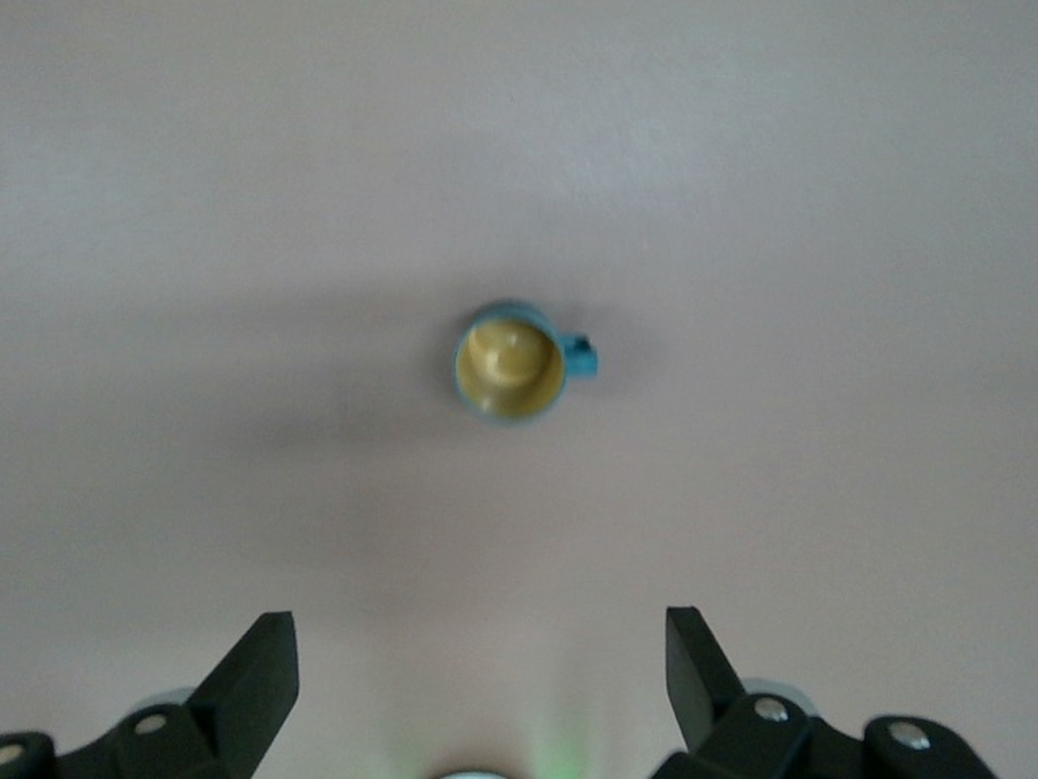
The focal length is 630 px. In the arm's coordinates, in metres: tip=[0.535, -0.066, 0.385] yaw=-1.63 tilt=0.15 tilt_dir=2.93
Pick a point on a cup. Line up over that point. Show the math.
Cup: pixel (516, 364)
Spot straight below the gripper: (515, 347)
Gap right in the image ~ 0.001 m
Gap up in the image ~ -0.015 m
Image right, in the arm's axes = (cos(yaw), sin(yaw)) = (cos(-1.63), sin(-1.63)) = (-0.059, -0.998)
Image up, in the arm's axes = (-sin(yaw), cos(yaw)) = (0.998, -0.059)
Move = gap right * image right + gap up * image up = 0.001 * (-0.059, -0.998) + (-0.015) * (0.998, -0.059) = (-0.015, 0.000) m
Goal = tip + move = (0.535, -0.066) + (-0.015, 0.000) = (0.520, -0.066) m
Length of the move = sqrt((-0.015)**2 + 0.000**2) = 0.015 m
Lined up before moving (within 0.02 m)? 0.015 < 0.02, so yes
